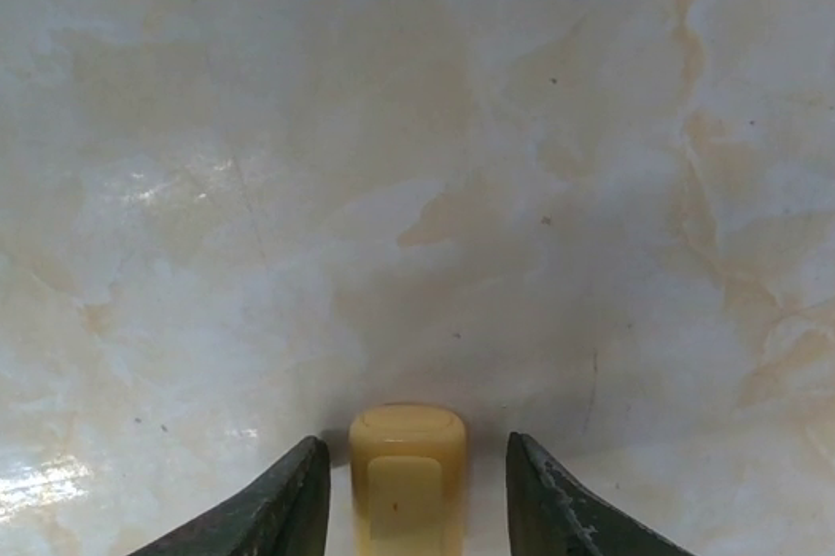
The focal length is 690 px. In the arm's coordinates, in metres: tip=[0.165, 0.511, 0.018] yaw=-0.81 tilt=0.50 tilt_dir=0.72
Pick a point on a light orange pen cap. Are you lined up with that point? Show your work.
Light orange pen cap: pixel (407, 509)
Going straight down, the gripper lands at: (417, 447)
Error right in the picture: about -0.002 m
Error up in the picture: about -0.005 m
Picture right, in the arm's axes = (cos(yaw), sin(yaw)) = (cos(-0.81), sin(-0.81)) = (0.689, -0.724)
Picture up, in the arm's axes = (-sin(yaw), cos(yaw)) = (0.724, 0.689)
Move = error right * picture right + error up * picture up = -0.002 * (0.689, -0.724) + (-0.005) * (0.724, 0.689) = (-0.005, -0.002) m
Target = tip + move = (0.165, 0.511) + (-0.005, -0.002) = (0.160, 0.509) m
Length of the move = sqrt((-0.005)^2 + (-0.002)^2) = 0.005 m
Lined up (within 0.02 m)? 0.005 < 0.02, so yes
